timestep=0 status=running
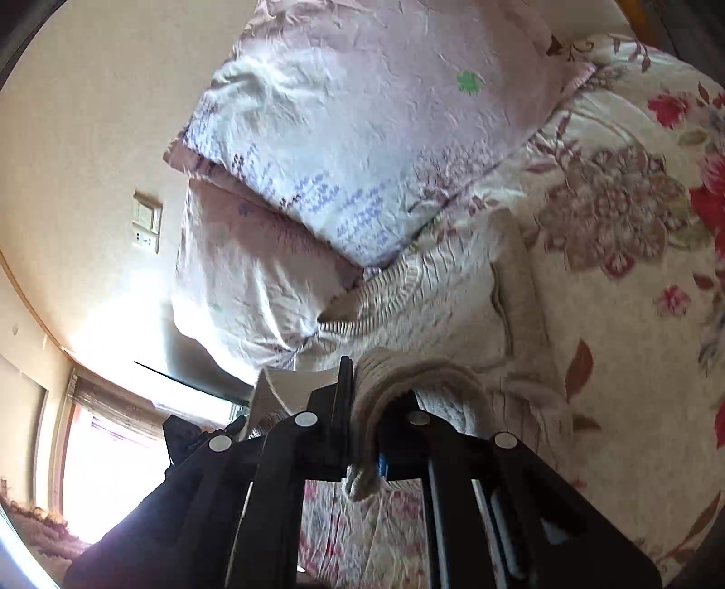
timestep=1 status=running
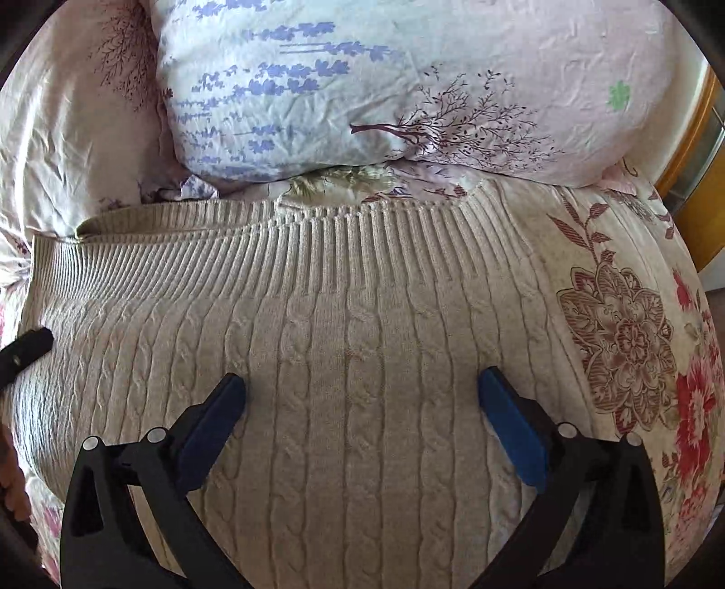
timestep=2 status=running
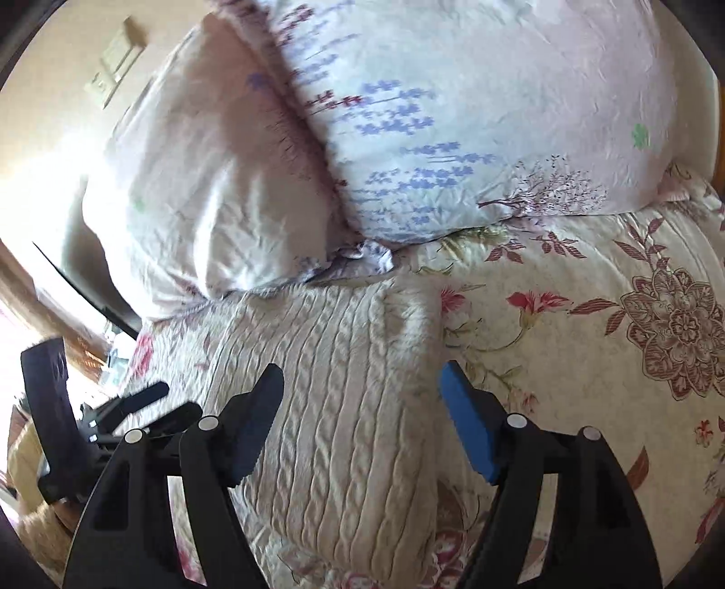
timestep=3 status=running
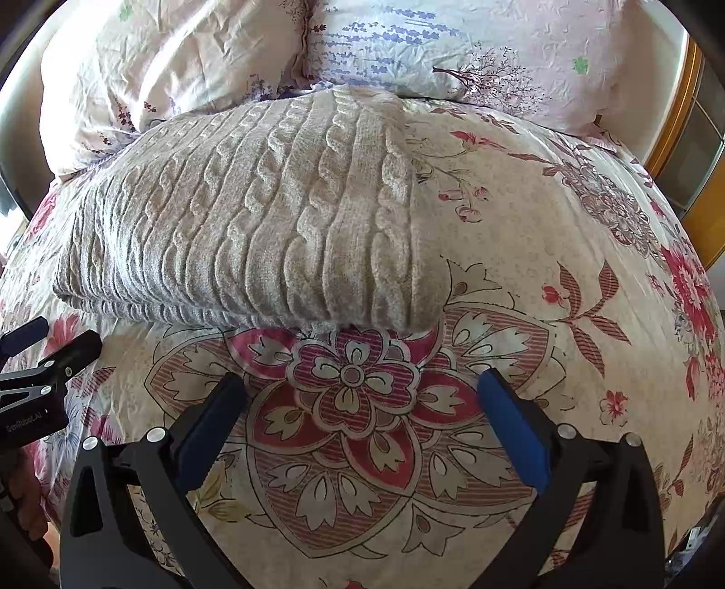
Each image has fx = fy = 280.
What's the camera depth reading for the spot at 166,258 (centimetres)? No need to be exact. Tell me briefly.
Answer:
Depth: 9 cm.
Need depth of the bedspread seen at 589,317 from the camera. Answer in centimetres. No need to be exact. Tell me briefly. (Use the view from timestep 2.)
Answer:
16 cm.
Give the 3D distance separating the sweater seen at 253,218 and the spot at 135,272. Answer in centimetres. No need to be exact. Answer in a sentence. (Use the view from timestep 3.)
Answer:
I get 6 cm.
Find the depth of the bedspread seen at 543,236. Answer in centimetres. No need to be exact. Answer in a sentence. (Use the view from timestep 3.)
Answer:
That's 15 cm.
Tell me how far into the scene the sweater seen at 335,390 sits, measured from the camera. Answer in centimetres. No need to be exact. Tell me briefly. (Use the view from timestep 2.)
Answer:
Maybe 17 cm.
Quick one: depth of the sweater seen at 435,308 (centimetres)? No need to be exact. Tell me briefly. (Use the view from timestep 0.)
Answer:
Roughly 29 cm from the viewpoint.
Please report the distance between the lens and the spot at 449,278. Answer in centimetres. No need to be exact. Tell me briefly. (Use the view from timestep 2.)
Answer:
Estimated at 24 cm.
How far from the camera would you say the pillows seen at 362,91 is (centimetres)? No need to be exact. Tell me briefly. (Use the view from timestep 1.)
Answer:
About 12 cm from the camera.
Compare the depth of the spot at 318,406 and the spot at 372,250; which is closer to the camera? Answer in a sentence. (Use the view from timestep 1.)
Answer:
The closer one is the spot at 318,406.
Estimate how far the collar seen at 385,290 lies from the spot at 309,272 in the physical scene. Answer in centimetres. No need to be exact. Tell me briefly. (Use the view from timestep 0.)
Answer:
Looks like 12 cm.
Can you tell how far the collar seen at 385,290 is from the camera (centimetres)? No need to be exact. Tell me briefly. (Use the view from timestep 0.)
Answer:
Maybe 40 cm.
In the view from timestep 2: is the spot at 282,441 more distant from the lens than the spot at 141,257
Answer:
no
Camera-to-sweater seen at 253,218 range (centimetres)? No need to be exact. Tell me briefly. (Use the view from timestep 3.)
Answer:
Roughly 9 cm from the viewpoint.
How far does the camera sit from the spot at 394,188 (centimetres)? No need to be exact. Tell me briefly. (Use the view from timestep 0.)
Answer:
30 cm or so.
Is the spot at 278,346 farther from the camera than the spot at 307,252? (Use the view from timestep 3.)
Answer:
yes
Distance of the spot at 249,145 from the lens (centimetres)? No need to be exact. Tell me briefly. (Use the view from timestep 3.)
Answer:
Maybe 11 cm.
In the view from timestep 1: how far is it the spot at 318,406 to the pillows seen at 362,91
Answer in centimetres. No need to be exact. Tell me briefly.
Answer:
~15 cm
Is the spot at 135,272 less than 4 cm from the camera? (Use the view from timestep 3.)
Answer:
no
